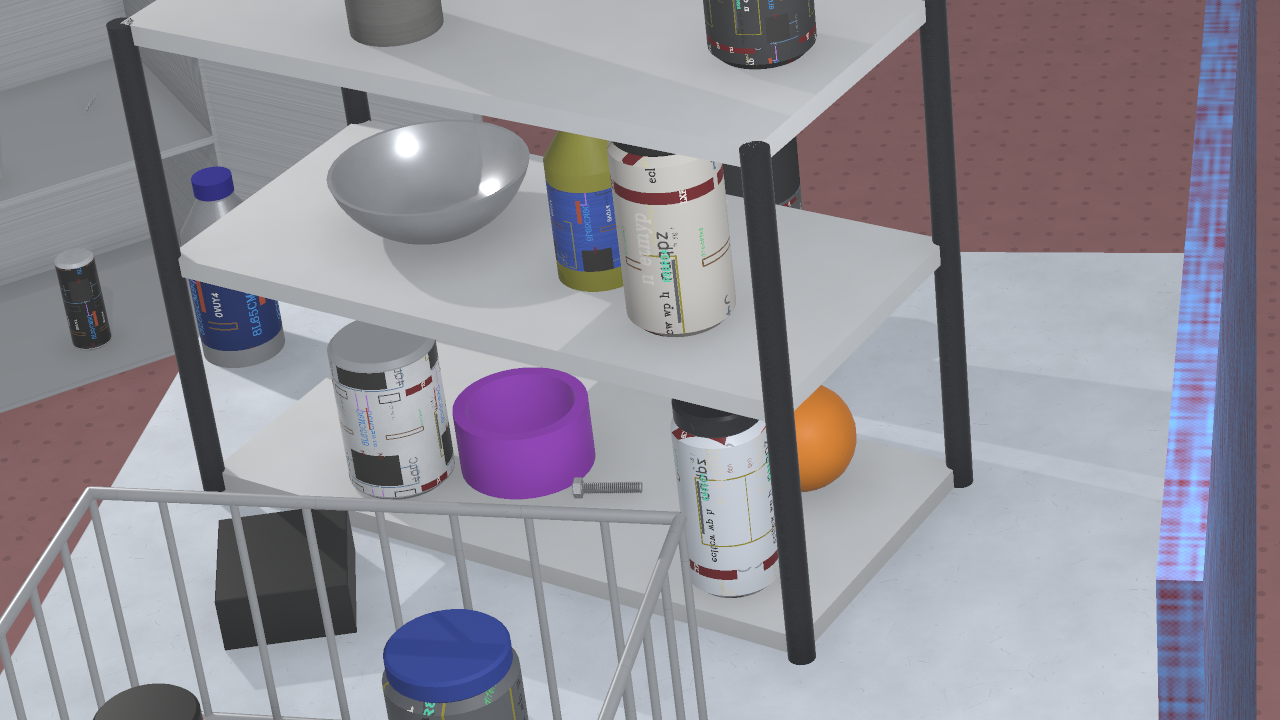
Operator: Determine whether the box seen at x=285, y=577 is positioned at a distance of less than 140 centimetres from the camera.
A. Yes B. No
Robot: B
Operator: Judge whether the bolt seen at x=603, y=487 lies more than 300 centimetres away from the camera.
A. Yes B. No
Robot: B
Operator: The point at x=832, y=502 and the jar seen at x=453, y=669: which of them is farther from the lens?
A. the jar seen at x=453, y=669 B. the point at x=832, y=502
Robot: B
Operator: What distance separates the point at x=352, y=378 from the camera?
A. 209 centimetres B. 373 centimetres C. 665 centimetres D. 117 centimetres
Robot: A
Operator: Could you work out the distance between the jar seen at x=453, y=669 and the box seen at x=285, y=577?
A. 50 centimetres B. 90 centimetres C. 28 centimetres D. 16 centimetres
Robot: C
Operator: Compute the depth of the point at x=375, y=621 in camera coordinates.
A. 204 centimetres B. 420 centimetres
Robot: A
